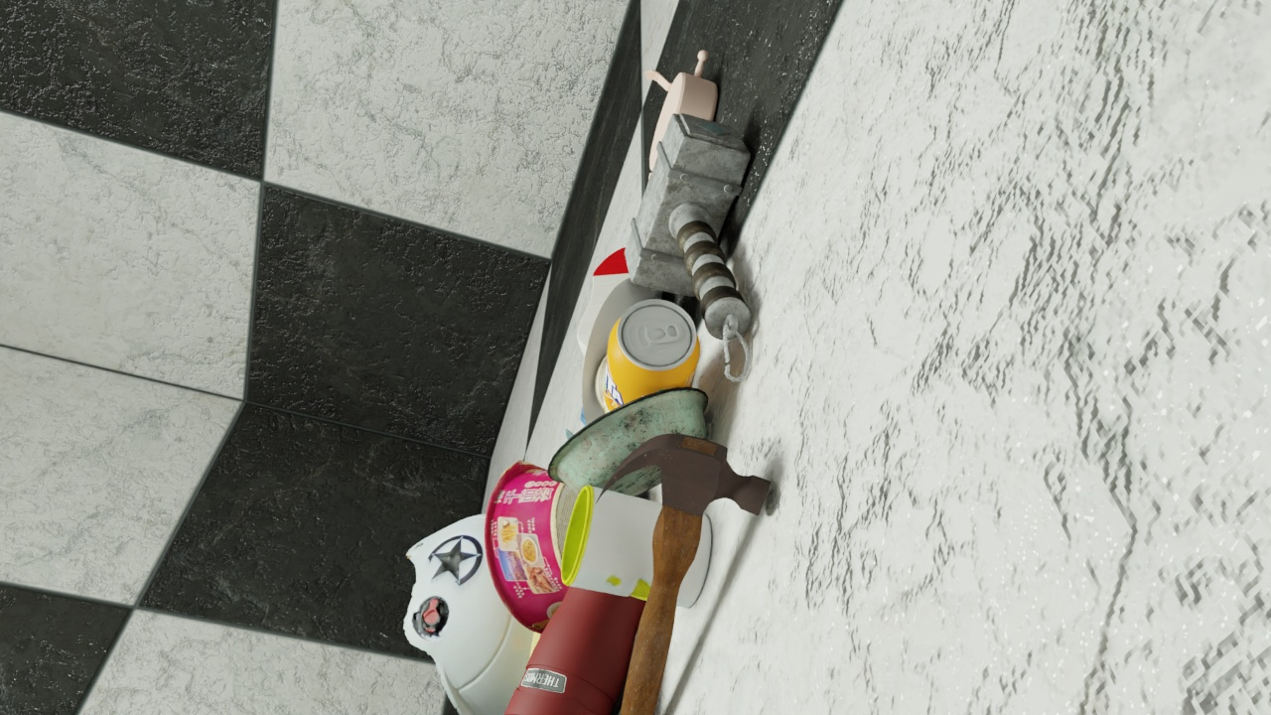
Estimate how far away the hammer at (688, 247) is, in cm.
86.7
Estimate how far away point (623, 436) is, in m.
0.79
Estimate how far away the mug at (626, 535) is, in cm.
75.5
